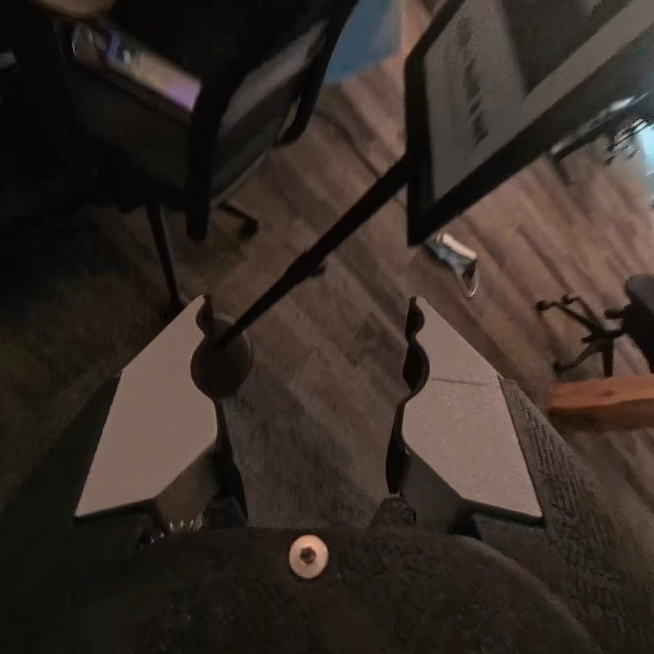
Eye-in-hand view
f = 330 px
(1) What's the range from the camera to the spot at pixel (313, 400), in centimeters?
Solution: 109.3 centimeters
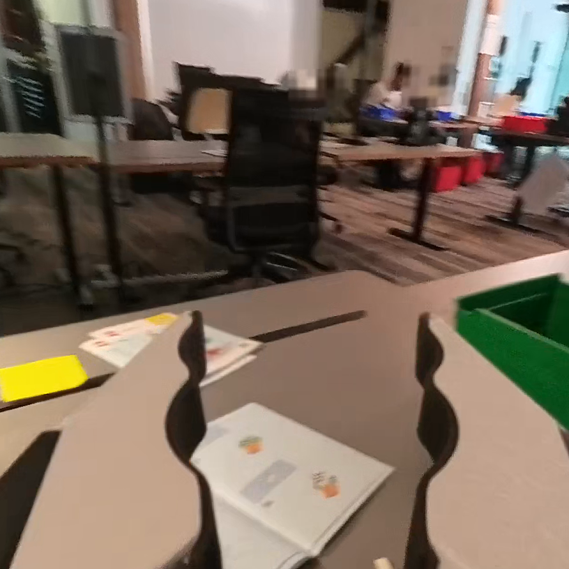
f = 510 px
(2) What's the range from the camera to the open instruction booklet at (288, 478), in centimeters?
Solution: 42.1 centimeters
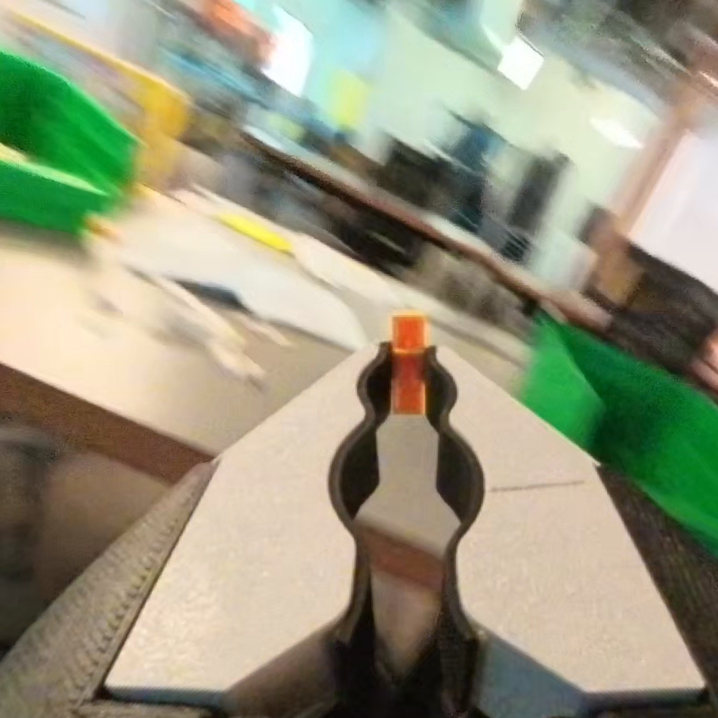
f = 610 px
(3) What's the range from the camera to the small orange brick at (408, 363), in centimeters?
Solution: 13.6 centimeters
